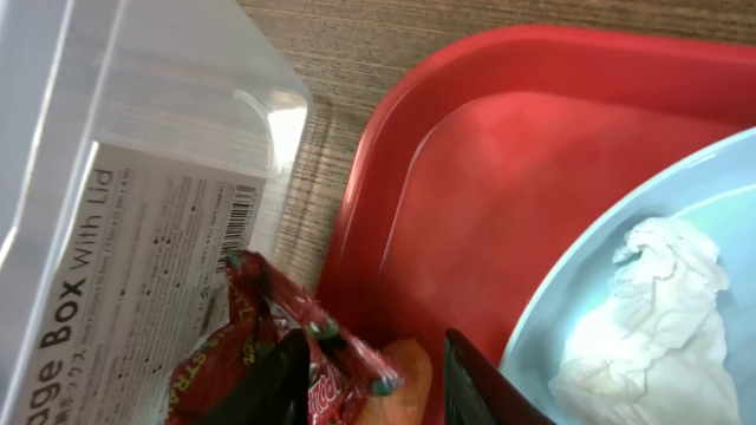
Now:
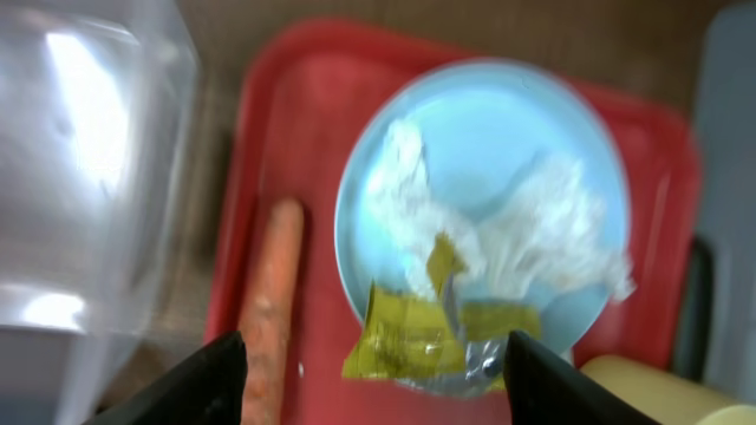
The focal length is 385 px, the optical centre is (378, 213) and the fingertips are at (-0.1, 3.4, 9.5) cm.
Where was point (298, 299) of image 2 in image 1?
out of view
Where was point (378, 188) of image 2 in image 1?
[591, 360]
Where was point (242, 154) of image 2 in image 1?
[340, 251]
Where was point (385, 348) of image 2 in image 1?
out of view
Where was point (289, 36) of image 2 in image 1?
[448, 56]
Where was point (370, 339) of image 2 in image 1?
out of view
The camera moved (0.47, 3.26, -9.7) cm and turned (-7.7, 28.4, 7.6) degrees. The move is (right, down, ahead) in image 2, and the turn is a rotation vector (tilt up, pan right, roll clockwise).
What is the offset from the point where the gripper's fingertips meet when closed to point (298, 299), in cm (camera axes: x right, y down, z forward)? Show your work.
In image 1: out of view, so can't triangulate
Estimated depth ≈ 22.1 cm
Right of the camera = (x - centre x) * depth / focal length = (298 - 378) * 22.1 / 385 = -4.6 cm
Down from the camera = (y - centre y) * depth / focal length = (299 - 213) * 22.1 / 385 = 4.9 cm
From the fingertips = (right, down, depth) - fingertips = (-4.6, 4.9, 22.1) - (-0.1, 3.4, 9.5) = (-4.5, 1.5, 12.6) cm
Would the fingertips close on that exact spot? no
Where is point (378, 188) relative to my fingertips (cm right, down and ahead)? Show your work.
In image 1: (591, 360)
Lens distortion: small
Without the rotation = (591, 360) rotated by (7.7, -28.4, -7.6) degrees = (390, 275)
Disparity in y = 275 - 188 = 87 px
Pixels from centre = 275 - 213 = 62 px
Depth = (focal length * move down - pixels from centre * move ahead) / disparity = (385 * 3.26 - 62 * (-9.7)) / 87 = (1255.1 - (-601.4)) / 87 = 1856.5 / 87 = 21.3 cm
Right of the camera = (x - centre x) * depth / focal length = (378 - 378) * 21.3 / 385 = 0.0 cm
Down from the camera = (y - centre y) * depth / focal length = (188 - 213) * 21.3 / 385 = -1.4 cm
From the fingertips = (right, down, depth) - fingertips = (0.0, -1.4, 21.3) - (-0.1, 3.4, 9.5) = (0.1, -4.8, 11.8) cm
Would the fingertips close on that exact spot? no
